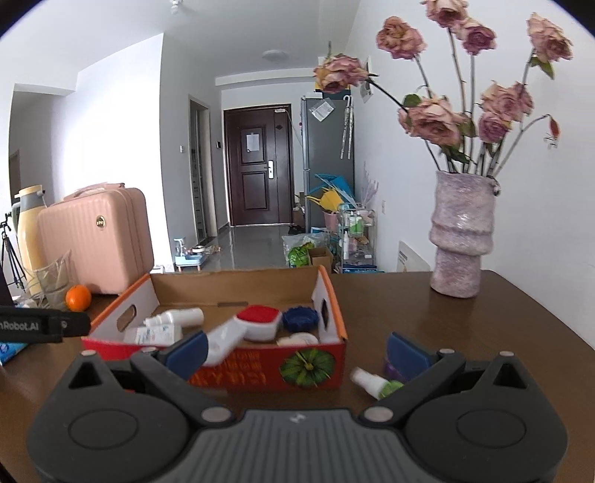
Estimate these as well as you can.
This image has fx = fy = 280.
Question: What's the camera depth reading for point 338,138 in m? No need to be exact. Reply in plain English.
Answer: I'd estimate 2.8 metres.

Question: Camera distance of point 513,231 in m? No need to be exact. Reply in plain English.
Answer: 0.5 metres or so.

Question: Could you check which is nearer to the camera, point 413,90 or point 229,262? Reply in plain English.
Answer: That's point 413,90.

